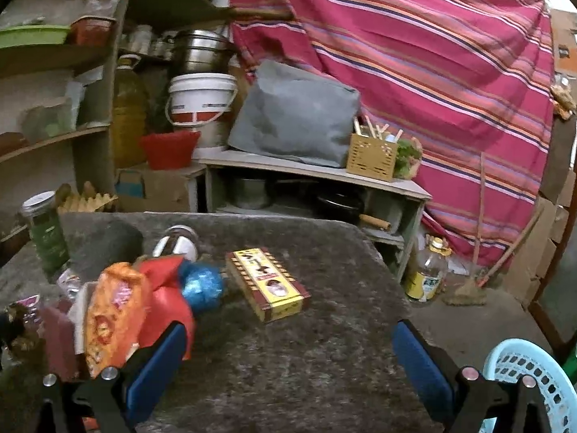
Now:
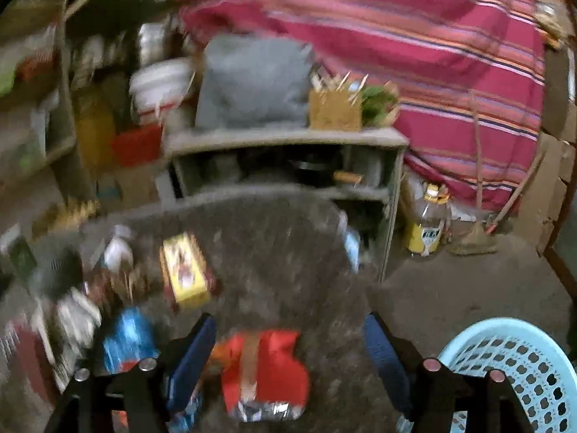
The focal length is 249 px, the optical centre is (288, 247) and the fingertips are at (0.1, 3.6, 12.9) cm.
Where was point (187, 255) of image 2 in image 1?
[269, 267]
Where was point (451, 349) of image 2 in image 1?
[487, 361]
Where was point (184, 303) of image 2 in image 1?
[277, 311]
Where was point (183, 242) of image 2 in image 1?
[258, 255]
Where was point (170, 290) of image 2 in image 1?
[259, 297]
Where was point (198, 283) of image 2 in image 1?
[292, 295]
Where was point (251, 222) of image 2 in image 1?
[315, 248]
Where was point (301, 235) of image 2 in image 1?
[365, 266]
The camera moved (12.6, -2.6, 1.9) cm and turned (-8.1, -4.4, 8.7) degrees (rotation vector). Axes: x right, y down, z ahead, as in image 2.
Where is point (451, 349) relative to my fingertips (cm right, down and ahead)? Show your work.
Same point in image 1: (487, 361)
Lens distortion: too large to triangulate
Depth by eye ≈ 16.2 cm
Right of the camera ≈ 13.6 cm
Down from the camera ≈ 8.5 cm
From the fingertips = (right, down, depth) − fingertips = (13.6, 8.5, 16.2) − (0.1, 3.6, 12.9) = (13.5, 4.9, 3.3) cm
Is that point where the fingertips would close? no
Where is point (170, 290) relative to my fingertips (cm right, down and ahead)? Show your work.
Same point in image 1: (259, 297)
Lens distortion: too large to triangulate
Depth by eye ≈ 24.6 cm
Right of the camera ≈ -12.9 cm
Down from the camera ≈ 4.6 cm
From the fingertips = (right, down, depth) − fingertips = (-12.9, 4.6, 24.6) − (0.1, 3.6, 12.9) = (-13.0, 1.0, 11.7) cm
Is that point where the fingertips would close? no
